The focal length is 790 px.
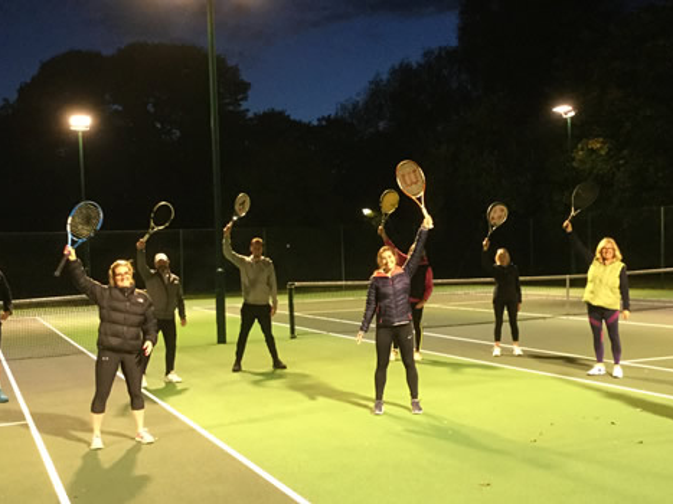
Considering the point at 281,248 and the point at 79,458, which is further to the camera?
the point at 281,248

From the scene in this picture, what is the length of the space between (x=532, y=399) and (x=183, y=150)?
129ft

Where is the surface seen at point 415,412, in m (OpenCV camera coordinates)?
(0.83, 1.68, 8.21)

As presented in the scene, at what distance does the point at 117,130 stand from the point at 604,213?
27.7 meters

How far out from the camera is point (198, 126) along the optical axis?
4680 centimetres

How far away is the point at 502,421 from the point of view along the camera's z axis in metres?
7.79

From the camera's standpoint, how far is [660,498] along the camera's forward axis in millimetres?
5447

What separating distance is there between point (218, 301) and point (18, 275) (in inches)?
724

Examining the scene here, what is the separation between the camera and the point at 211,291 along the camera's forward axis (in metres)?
33.9

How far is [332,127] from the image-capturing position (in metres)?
56.0

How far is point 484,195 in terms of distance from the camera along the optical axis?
38261mm

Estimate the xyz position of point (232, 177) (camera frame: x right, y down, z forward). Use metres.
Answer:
(-5.81, -4.16, 43.99)

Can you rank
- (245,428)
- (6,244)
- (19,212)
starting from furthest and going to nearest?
(19,212)
(6,244)
(245,428)

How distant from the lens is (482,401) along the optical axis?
8785 millimetres

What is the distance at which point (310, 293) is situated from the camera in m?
32.3

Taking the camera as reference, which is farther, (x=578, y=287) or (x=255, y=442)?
(x=578, y=287)

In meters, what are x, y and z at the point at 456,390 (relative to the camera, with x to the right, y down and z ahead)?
(1.43, 1.67, 9.40)

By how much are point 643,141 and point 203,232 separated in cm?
1913

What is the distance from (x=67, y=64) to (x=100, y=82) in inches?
84.3

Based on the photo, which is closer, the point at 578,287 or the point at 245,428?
the point at 245,428

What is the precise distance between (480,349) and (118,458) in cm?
752

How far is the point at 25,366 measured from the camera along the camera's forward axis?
40.6 feet

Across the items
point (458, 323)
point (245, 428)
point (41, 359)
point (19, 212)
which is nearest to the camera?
point (245, 428)
